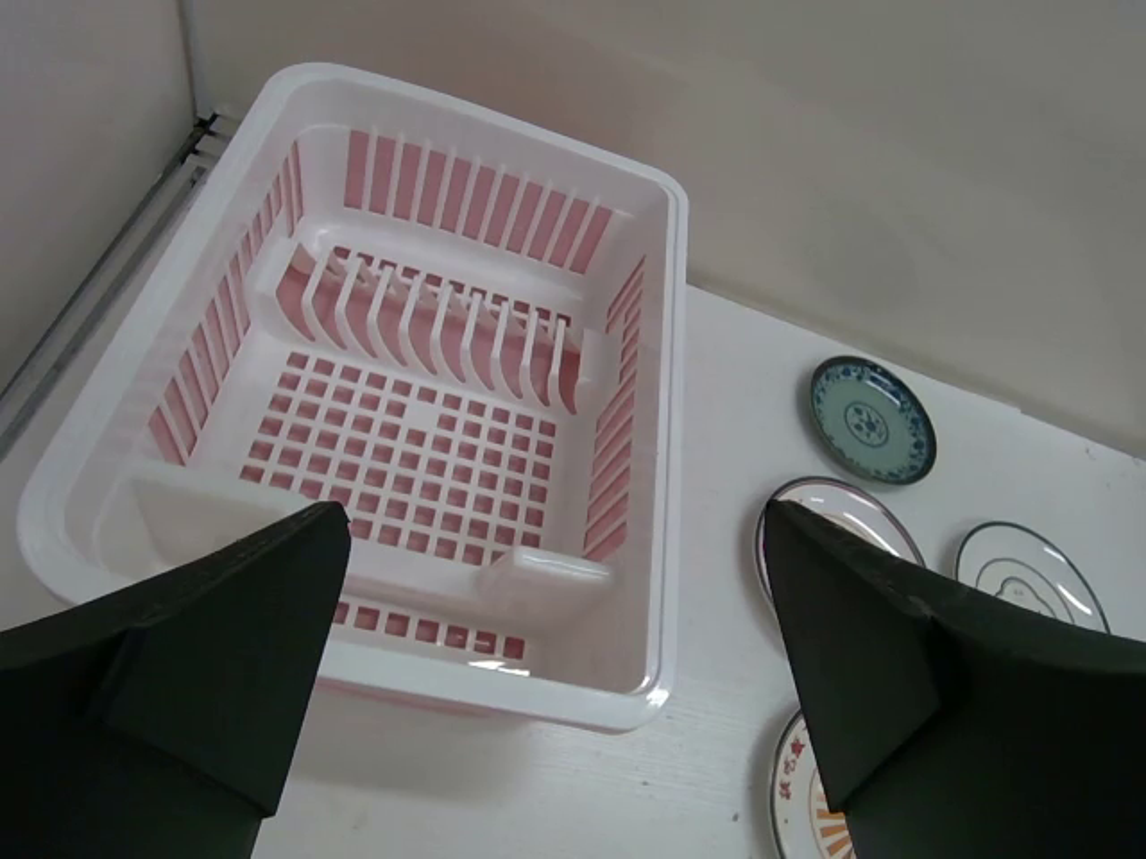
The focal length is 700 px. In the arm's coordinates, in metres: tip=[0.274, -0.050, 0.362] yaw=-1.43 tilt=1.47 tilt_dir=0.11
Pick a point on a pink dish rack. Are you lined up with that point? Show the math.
Pink dish rack: at (407, 314)
Spot straight below the gripper: (383, 760)
Error right in the image ≈ -0.032 m (measured in the arm's xy plane; from this camera angle, the point appears right of the landing spot)
Error up in the image ≈ 0.297 m
Image right, in the arm's axes = (cos(yaw), sin(yaw)) = (cos(-1.43), sin(-1.43)) = (0.140, -0.990)
Image up, in the arm's axes = (-sin(yaw), cos(yaw)) = (0.990, 0.140)
Move = error right × image right + error up × image up = -0.032 × (0.140, -0.990) + 0.297 × (0.990, 0.140) = (0.290, 0.073) m
New position = tip + move = (0.274, -0.050) + (0.290, 0.073) = (0.564, 0.023) m
Length of the move = √(0.290² + 0.073²) = 0.299 m
Lined up (within 0.02 m)? 0.299 ≥ 0.02, so no
